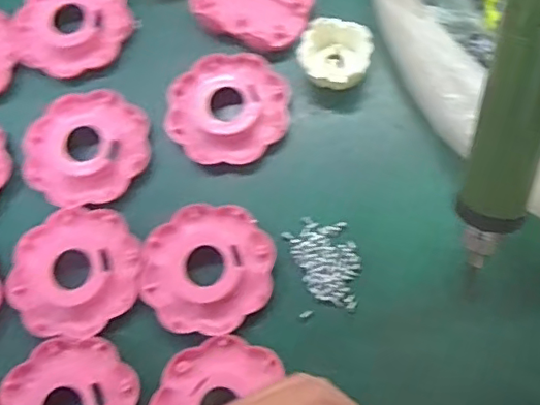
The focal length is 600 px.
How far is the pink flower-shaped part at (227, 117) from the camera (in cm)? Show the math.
Opposite edges: (166, 111), (290, 111)
True size ≈ 9.1 cm
Size in the image = 290 - 166 = 124 px
Depth = focal length × true size / size in the image = 600 × 9.1 / 124 = 44.0 cm
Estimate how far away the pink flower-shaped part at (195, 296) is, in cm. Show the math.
Opposite edges: (140, 269), (273, 269)
True size ≈ 9.0 cm
Size in the image = 273 - 140 = 133 px
Depth = focal length × true size / size in the image = 600 × 9.0 / 133 = 40.6 cm
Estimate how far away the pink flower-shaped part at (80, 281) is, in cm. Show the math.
Opposite edges: (5, 282), (139, 282)
True size ≈ 9.0 cm
Size in the image = 139 - 5 = 134 px
Depth = focal length × true size / size in the image = 600 × 9.0 / 134 = 40.3 cm
